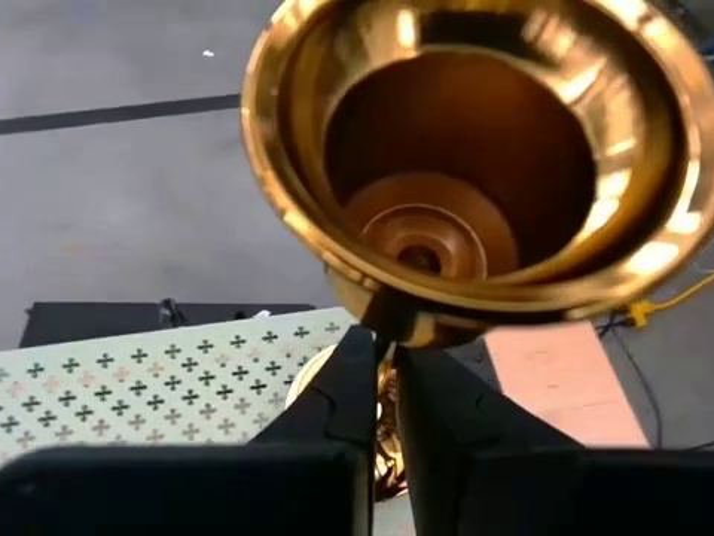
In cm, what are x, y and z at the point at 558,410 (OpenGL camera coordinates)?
(15.2, -10.7, -36.8)

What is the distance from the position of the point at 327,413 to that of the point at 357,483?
3.0 centimetres

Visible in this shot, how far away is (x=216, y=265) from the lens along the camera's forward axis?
1.343 meters

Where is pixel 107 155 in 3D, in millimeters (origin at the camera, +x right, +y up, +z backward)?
(-798, 360, -1513)

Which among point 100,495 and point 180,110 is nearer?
point 100,495

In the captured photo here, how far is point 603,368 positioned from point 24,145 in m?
1.759

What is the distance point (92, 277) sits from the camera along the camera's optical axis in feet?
4.260

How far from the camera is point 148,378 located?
0.225m

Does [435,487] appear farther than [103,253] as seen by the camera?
No

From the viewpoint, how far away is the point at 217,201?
1454mm

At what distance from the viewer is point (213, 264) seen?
4.413ft

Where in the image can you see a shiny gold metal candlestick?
(487, 164)

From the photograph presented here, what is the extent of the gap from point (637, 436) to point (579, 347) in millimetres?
75

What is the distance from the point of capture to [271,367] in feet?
0.763

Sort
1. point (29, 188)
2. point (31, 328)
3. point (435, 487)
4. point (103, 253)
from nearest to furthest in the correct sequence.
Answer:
point (435, 487) < point (31, 328) < point (103, 253) < point (29, 188)

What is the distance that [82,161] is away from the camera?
4.898ft

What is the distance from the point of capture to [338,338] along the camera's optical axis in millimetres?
244

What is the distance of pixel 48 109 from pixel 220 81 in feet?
1.924
